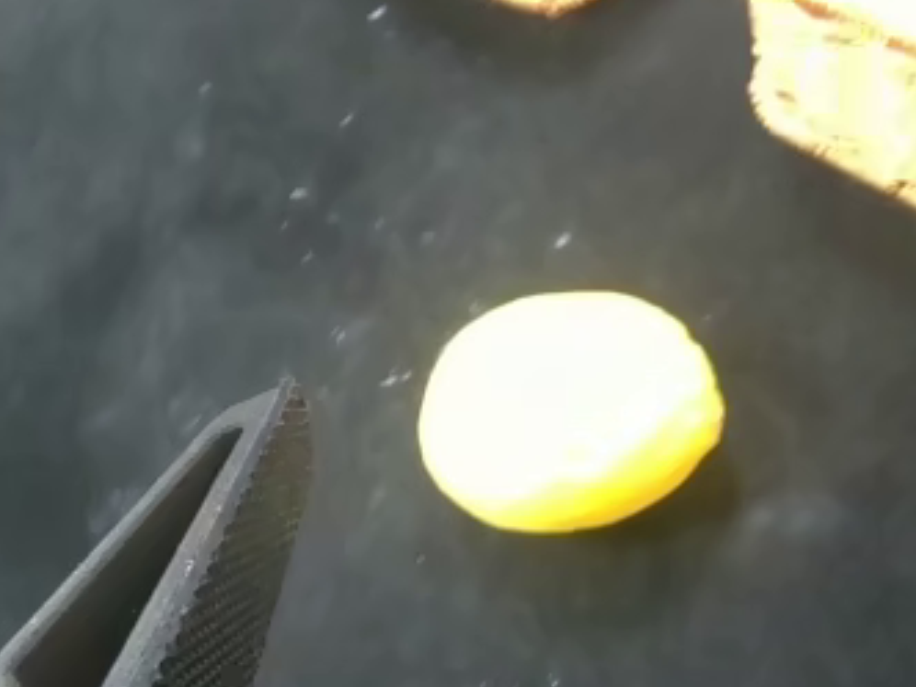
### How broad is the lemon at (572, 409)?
Roughly 8.5cm

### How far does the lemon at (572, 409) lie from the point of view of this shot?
Roughly 23.0cm

